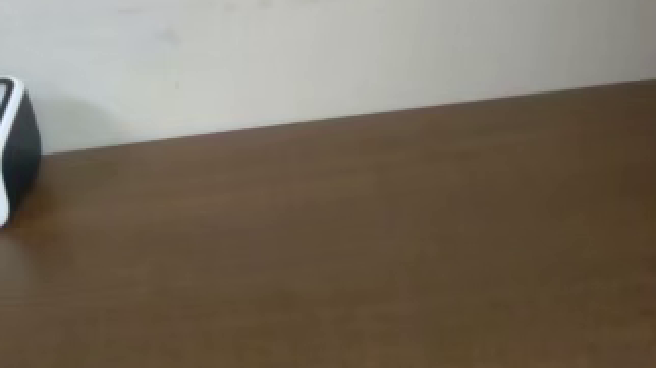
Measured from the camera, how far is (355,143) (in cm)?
59.0

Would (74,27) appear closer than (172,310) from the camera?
No

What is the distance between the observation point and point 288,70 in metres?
0.616

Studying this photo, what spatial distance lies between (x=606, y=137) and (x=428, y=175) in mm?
155

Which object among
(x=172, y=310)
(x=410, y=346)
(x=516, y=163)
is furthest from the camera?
(x=516, y=163)

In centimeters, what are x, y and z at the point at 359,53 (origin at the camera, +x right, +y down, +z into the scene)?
(2.7, -12.0, 61.7)

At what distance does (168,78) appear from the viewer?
23.82 inches

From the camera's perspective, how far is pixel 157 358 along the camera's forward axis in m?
0.361

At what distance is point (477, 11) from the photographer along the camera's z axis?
61.3cm

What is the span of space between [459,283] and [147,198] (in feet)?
0.853

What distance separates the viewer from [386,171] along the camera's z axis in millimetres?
539

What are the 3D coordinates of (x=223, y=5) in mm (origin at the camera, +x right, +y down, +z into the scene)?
(-94, -159, 580)

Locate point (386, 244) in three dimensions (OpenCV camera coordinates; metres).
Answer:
(0.037, 0.040, 0.447)

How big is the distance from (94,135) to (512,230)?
15.50 inches

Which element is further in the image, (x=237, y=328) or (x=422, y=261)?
(x=422, y=261)

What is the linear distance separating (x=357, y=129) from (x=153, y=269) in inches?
9.97

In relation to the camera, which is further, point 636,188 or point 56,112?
point 56,112

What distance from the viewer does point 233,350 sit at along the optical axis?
36.3cm

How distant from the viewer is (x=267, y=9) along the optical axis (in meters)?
0.587

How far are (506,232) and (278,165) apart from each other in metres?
0.198

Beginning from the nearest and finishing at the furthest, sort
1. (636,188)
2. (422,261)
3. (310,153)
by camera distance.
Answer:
1. (422,261)
2. (636,188)
3. (310,153)

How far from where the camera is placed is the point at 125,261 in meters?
0.448

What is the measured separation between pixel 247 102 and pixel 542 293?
336mm
